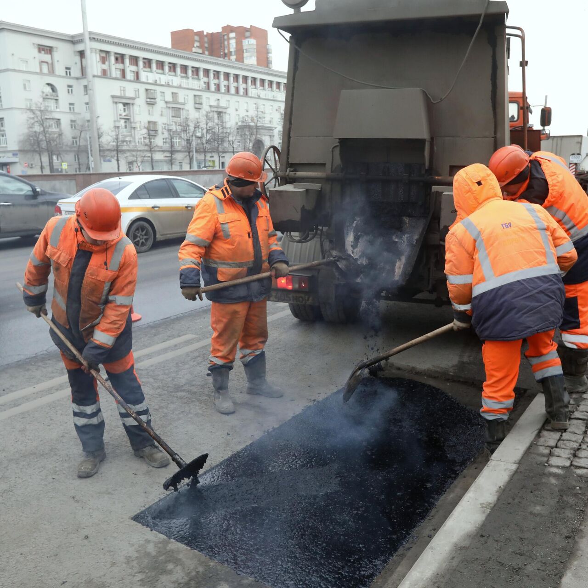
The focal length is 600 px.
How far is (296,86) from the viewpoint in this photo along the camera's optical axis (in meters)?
5.53

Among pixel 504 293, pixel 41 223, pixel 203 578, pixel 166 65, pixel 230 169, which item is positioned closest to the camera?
pixel 203 578

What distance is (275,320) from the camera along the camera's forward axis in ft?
22.0

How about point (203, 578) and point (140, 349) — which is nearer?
point (203, 578)

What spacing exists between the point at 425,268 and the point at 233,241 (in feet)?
5.84

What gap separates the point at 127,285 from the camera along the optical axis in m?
3.43

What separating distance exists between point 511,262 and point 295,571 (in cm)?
188

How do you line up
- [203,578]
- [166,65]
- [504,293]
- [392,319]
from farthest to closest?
[166,65] → [392,319] → [504,293] → [203,578]

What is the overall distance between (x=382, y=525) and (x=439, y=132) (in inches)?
129

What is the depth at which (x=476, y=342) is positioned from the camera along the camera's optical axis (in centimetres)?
568

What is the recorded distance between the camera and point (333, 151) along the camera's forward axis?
529 centimetres

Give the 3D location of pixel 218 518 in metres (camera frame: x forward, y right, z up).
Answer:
(3.02, -0.38, -1.12)

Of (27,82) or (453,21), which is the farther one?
(27,82)

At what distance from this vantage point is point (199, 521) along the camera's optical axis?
299 centimetres

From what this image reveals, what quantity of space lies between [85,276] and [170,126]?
68.3 meters

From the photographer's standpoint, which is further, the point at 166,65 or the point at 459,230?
the point at 166,65

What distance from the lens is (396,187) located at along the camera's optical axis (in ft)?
16.6

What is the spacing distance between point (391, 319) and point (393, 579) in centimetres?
414

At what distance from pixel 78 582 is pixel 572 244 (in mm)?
3124

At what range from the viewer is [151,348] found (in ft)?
18.8

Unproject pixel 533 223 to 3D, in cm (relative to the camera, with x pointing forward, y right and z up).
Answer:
(327, 130, 39)

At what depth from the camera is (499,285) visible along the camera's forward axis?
3.21 m

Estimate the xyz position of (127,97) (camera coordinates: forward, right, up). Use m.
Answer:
(65.62, -18.07, 21.36)
